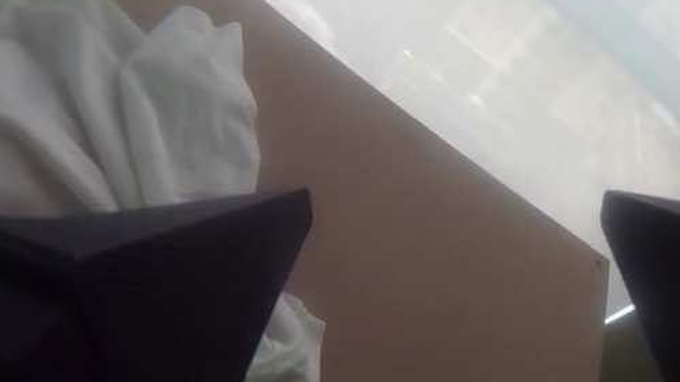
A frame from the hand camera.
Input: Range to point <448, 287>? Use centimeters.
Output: ~43.6cm
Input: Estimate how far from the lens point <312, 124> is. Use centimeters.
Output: ~47.9cm
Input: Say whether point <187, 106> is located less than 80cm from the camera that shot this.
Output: yes
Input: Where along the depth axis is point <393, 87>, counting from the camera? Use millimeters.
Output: ~802mm
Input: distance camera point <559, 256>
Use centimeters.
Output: ~51.5cm
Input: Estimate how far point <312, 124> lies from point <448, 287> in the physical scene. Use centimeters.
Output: ~20.9cm
